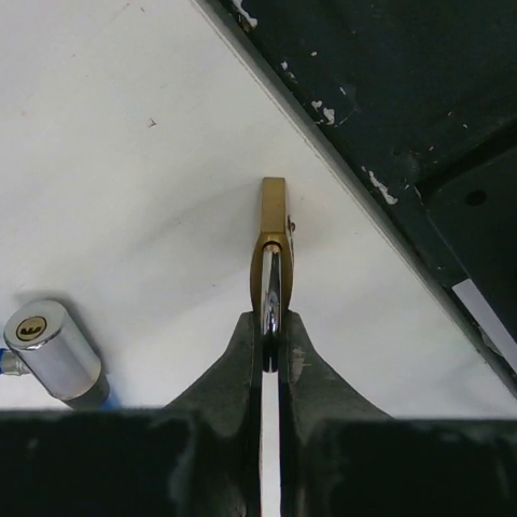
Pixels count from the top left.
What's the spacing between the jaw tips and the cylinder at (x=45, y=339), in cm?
9.3
